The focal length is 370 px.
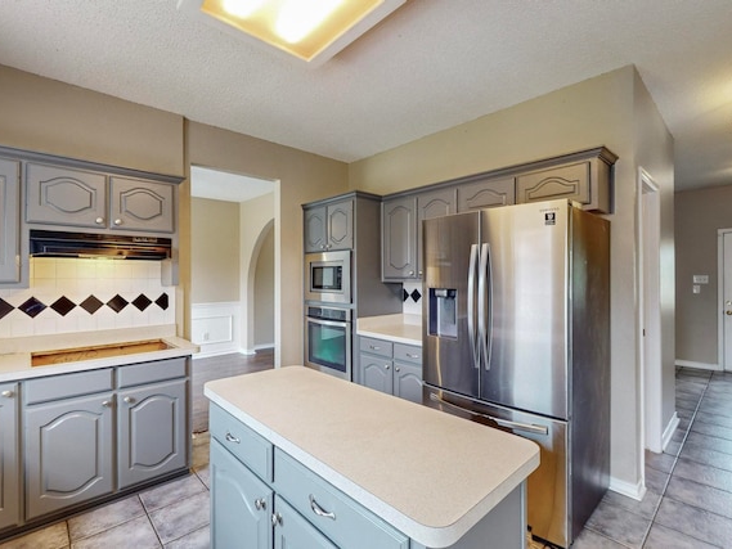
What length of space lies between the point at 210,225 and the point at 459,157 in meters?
4.62

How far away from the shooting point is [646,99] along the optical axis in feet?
8.24

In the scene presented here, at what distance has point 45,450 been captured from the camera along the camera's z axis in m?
2.03

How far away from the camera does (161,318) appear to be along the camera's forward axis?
295cm

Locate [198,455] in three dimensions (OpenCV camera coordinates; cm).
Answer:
(-129, 140, 288)

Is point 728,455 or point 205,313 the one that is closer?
point 728,455

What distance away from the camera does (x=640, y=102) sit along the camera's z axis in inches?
93.5

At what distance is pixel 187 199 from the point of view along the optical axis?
310cm

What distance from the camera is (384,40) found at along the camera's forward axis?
2039 millimetres

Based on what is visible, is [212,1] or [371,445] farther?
[212,1]

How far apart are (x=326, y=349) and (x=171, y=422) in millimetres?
1502

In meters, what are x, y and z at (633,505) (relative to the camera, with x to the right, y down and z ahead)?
(1.62, 1.40, 2.19)

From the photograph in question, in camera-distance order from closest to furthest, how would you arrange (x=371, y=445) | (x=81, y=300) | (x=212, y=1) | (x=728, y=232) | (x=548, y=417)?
(x=371, y=445) < (x=212, y=1) < (x=548, y=417) < (x=81, y=300) < (x=728, y=232)

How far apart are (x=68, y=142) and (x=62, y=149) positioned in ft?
0.23

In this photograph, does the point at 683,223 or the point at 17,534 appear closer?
the point at 17,534

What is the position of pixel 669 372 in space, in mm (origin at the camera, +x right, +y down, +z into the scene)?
(2672, 861, 3173)

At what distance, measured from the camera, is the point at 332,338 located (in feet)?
11.6

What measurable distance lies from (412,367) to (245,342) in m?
4.44

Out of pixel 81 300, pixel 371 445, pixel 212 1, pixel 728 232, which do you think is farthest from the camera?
pixel 728 232

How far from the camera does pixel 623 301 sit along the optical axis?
2.28 metres

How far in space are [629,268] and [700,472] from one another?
163cm

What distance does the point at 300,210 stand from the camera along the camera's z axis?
3.89m

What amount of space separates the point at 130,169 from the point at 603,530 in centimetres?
359
